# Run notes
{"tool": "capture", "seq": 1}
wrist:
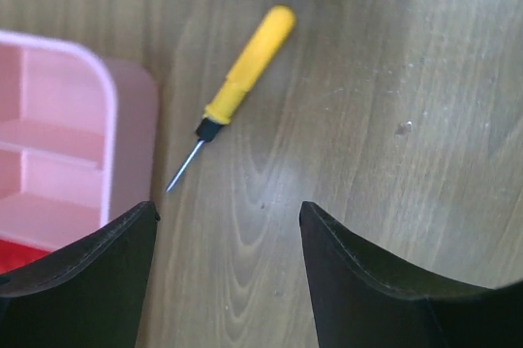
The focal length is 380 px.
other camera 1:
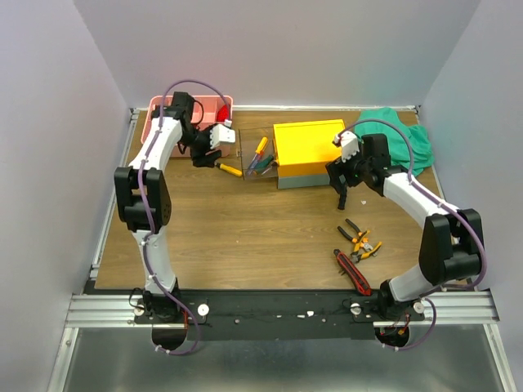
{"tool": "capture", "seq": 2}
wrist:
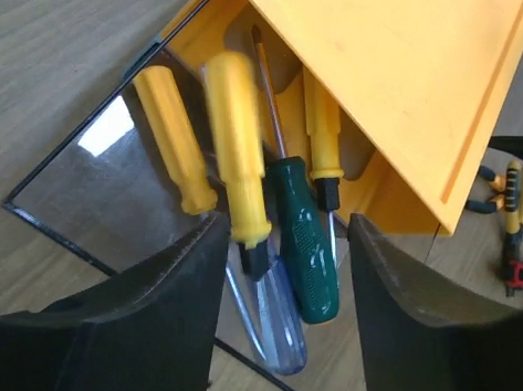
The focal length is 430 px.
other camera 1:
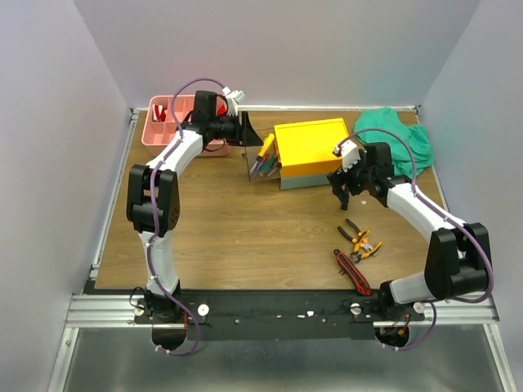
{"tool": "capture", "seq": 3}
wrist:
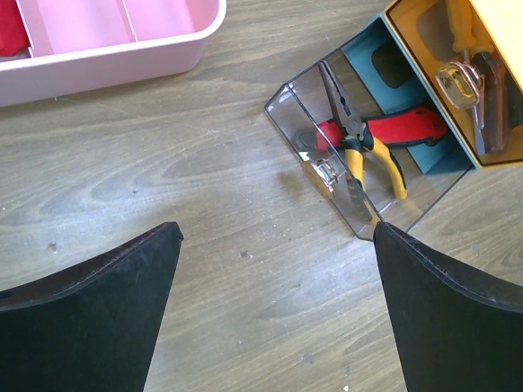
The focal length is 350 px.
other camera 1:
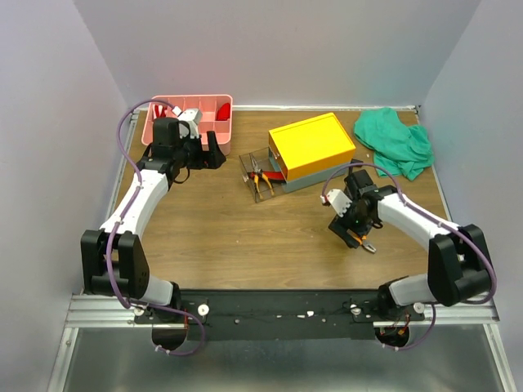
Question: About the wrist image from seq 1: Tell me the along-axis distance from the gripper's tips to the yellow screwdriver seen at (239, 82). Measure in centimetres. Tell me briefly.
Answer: Around 11.1 cm to go.

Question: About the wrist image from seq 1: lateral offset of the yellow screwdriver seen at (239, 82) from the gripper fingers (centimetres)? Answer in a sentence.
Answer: My estimate is 0.4 cm right.

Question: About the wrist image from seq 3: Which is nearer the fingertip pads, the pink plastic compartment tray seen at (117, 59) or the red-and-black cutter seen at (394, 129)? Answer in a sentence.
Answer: My pick is the pink plastic compartment tray.

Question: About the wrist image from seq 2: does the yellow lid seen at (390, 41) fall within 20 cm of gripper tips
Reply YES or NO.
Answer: YES

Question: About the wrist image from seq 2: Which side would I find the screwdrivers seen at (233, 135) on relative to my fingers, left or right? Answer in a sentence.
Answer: I'm going with left.

